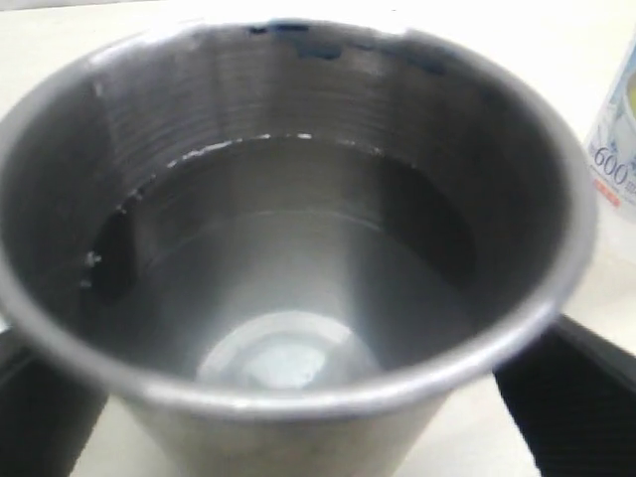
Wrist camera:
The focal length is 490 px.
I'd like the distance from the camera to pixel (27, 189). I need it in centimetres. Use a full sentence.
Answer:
Seen from the camera, pixel (27, 189) lies at a depth of 7 centimetres.
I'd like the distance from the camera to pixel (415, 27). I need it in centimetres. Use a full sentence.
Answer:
Seen from the camera, pixel (415, 27) lies at a depth of 39 centimetres.
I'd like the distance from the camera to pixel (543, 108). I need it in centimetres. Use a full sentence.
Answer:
Seen from the camera, pixel (543, 108) lies at a depth of 8 centimetres.
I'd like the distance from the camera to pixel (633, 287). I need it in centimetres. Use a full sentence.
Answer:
Seen from the camera, pixel (633, 287) lies at a depth of 21 centimetres.
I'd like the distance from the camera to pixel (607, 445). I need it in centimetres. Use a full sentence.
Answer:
Seen from the camera, pixel (607, 445) lies at a depth of 7 centimetres.
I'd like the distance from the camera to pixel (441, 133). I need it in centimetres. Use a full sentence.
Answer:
Seen from the camera, pixel (441, 133) lies at a depth of 10 centimetres.
